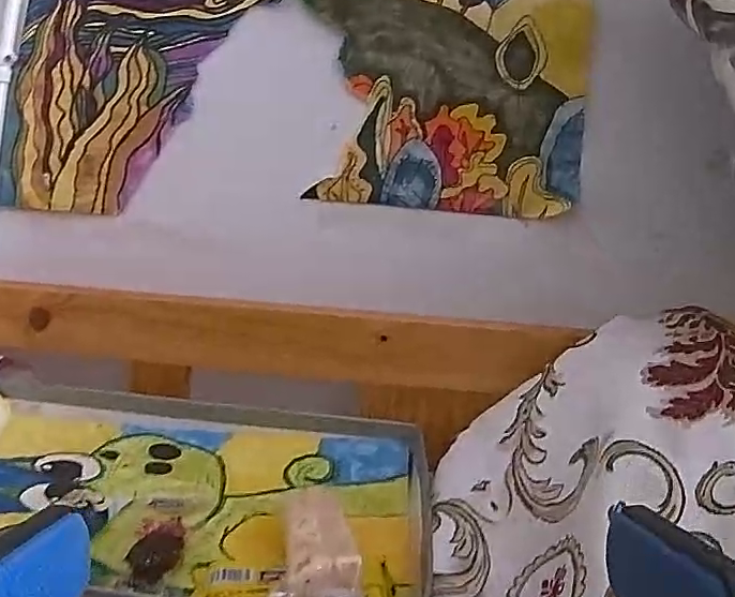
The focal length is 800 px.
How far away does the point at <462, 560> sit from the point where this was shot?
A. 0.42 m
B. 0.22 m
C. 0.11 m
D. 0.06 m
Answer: A. 0.42 m
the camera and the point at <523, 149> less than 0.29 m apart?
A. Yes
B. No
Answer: B. No
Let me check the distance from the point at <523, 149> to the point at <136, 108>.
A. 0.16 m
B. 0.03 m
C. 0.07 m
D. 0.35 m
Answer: D. 0.35 m
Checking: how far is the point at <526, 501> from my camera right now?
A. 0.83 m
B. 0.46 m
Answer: B. 0.46 m
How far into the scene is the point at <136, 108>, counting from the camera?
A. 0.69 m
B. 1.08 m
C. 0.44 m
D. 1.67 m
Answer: A. 0.69 m
